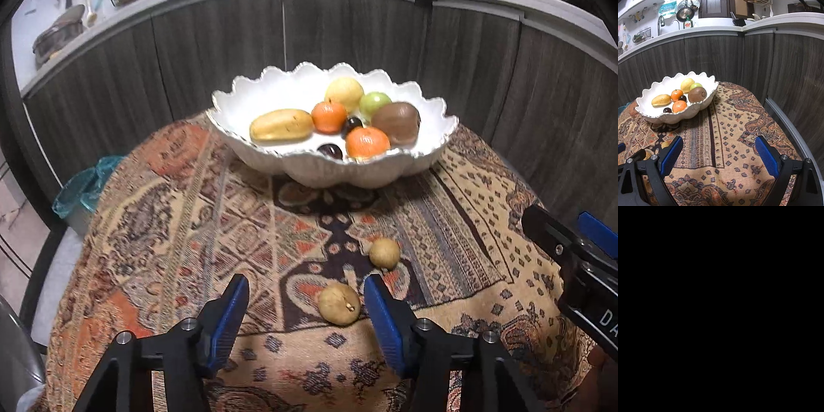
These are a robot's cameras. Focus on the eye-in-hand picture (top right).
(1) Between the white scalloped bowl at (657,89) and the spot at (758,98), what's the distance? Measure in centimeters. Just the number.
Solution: 52.5
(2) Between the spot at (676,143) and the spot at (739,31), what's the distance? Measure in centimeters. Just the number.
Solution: 79.1
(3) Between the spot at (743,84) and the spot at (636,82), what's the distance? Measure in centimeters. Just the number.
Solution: 99.0
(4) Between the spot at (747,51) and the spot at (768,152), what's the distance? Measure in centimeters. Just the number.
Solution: 68.0
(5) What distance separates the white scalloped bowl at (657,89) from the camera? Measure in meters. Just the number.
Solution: 0.342
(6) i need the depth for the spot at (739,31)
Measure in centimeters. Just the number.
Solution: 58.8
